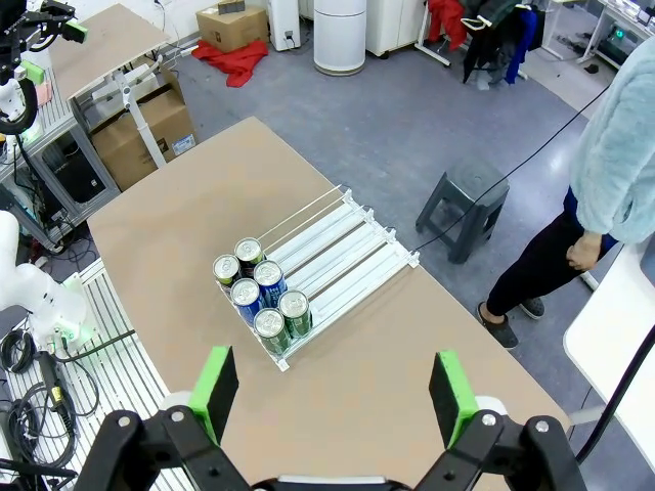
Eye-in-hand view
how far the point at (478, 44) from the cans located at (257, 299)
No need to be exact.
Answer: approx. 2.5 metres
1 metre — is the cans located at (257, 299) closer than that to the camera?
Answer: yes
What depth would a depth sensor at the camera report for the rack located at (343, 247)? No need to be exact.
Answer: approx. 0.8 metres
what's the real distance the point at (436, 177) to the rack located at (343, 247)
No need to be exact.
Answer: approx. 1.5 metres
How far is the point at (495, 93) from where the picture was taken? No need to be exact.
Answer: approx. 2.5 metres
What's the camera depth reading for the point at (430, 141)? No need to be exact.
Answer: approx. 2.2 metres
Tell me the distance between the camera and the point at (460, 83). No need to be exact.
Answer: approx. 2.6 metres
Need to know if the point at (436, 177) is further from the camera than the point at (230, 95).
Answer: no
